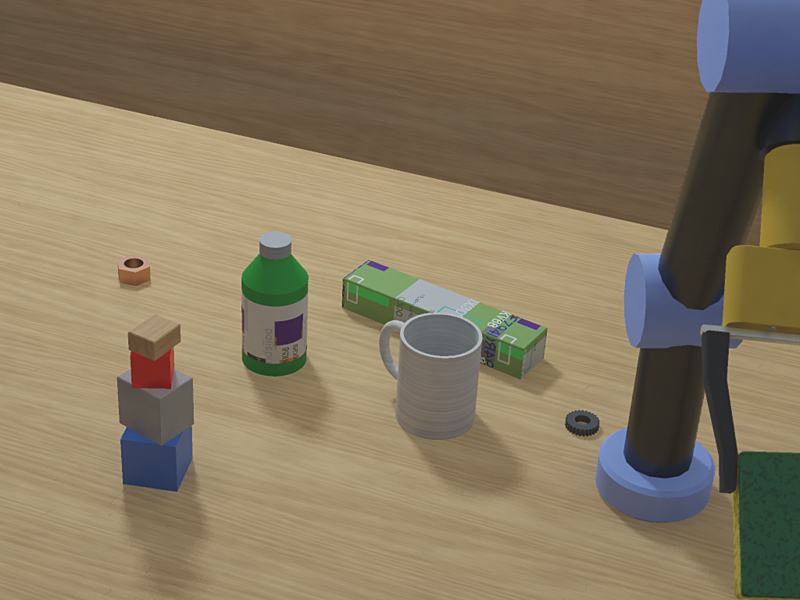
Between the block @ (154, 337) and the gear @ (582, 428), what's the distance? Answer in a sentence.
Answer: It's about 41 cm.
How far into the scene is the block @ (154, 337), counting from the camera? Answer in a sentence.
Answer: The block @ (154, 337) sits about 128 cm away.
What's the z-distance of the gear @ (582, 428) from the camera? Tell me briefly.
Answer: Approximately 144 cm.
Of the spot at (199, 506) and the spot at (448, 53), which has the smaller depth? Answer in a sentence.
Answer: The spot at (199, 506) sits closer.
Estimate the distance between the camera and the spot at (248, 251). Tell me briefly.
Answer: 170 cm.
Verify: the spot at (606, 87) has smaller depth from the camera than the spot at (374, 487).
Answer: no
